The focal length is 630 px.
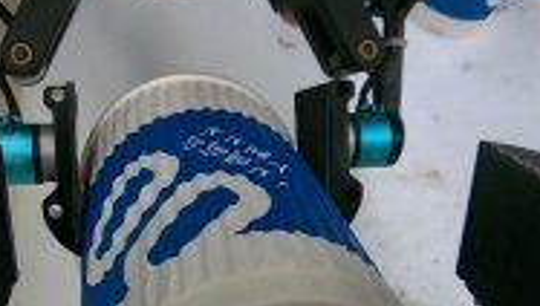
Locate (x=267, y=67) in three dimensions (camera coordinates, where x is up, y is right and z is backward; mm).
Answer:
(47, -3, -360)

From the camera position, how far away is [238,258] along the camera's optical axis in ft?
0.269

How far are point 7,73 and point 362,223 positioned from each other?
209mm

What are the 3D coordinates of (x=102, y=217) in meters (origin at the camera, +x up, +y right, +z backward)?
(-0.012, -0.031, -0.114)

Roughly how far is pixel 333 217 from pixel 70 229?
0.066 m

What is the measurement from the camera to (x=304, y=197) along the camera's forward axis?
11.1 cm

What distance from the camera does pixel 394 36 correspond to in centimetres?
17.1

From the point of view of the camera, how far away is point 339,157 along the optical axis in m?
0.162

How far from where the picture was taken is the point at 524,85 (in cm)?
39.1

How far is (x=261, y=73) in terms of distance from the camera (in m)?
0.356

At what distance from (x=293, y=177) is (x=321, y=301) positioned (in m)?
0.043

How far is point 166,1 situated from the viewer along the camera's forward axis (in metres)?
0.374

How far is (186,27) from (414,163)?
14.7 centimetres

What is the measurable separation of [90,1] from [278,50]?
0.112 m

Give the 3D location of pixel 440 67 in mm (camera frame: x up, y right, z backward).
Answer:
(48, 97, -386)

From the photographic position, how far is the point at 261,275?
0.258ft

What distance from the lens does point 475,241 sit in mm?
107
